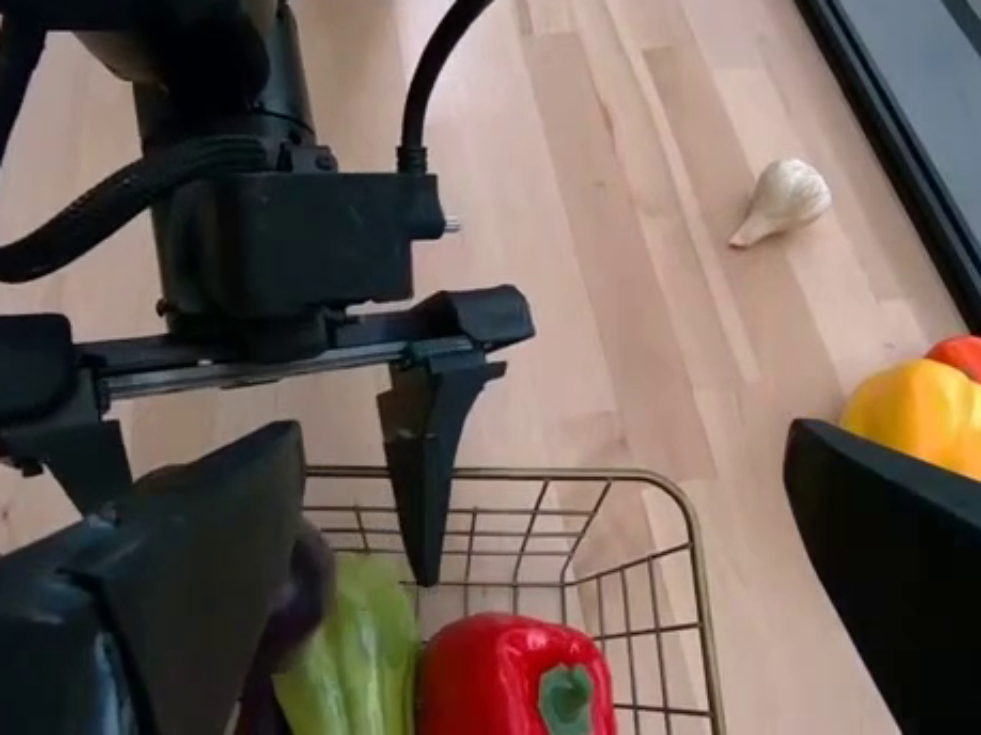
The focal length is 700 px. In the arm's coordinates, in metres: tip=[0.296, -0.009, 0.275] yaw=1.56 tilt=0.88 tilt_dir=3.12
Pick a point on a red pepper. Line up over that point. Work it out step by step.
Red pepper: pixel (514, 680)
Spot straight below the gripper: (490, 642)
Offset right in the image ~ 0.009 m
Offset up in the image ~ -0.014 m
Image right, in the arm's axes = (cos(yaw), sin(yaw)) = (cos(1.56), sin(1.56)) = (0.011, 1.000)
Image up, in the arm's axes = (-sin(yaw), cos(yaw)) = (-1.000, 0.011)
Move = offset right * image right + offset up * image up = 0.009 * (0.011, 1.000) + (-0.014) * (-1.000, 0.011) = (0.014, 0.009) m
Goal = tip + move = (0.296, -0.009) + (0.014, 0.009) = (0.310, 0.000) m
Distance to move = sqrt(0.014**2 + 0.009**2) = 0.017 m
Lined up before moving (within 0.02 m)? 0.017 < 0.02, so yes
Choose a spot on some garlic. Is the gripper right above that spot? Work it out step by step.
Garlic: pixel (789, 201)
Spot straight below the gripper: (490, 642)
Offset right in the image ~ 0.194 m
Offset up in the image ~ 0.268 m
Image right, in the arm's axes = (cos(yaw), sin(yaw)) = (cos(1.56), sin(1.56)) = (0.011, 1.000)
Image up, in the arm's axes = (-sin(yaw), cos(yaw)) = (-1.000, 0.011)
Move = offset right * image right + offset up * image up = 0.194 * (0.011, 1.000) + 0.268 * (-1.000, 0.011) = (-0.266, 0.197) m
Goal = tip + move = (0.296, -0.009) + (-0.266, 0.197) = (0.030, 0.188) m
Distance to move = sqrt((-0.266)**2 + 0.197**2) = 0.331 m
Lined up (within 0.02 m)? 0.331 >= 0.02, so no
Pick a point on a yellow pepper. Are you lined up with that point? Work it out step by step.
Yellow pepper: pixel (917, 407)
Spot straight below the gripper: (490, 642)
Offset right in the image ~ 0.217 m
Offset up in the image ~ 0.113 m
Image right, in the arm's axes = (cos(yaw), sin(yaw)) = (cos(1.56), sin(1.56)) = (0.011, 1.000)
Image up, in the arm's axes = (-sin(yaw), cos(yaw)) = (-1.000, 0.011)
Move = offset right * image right + offset up * image up = 0.217 * (0.011, 1.000) + 0.113 * (-1.000, 0.011) = (-0.111, 0.218) m
Goal = tip + move = (0.296, -0.009) + (-0.111, 0.218) = (0.185, 0.209) m
Distance to move = sqrt((-0.111)**2 + 0.218**2) = 0.245 m
Lined up (within 0.02 m)? 0.245 >= 0.02, so no
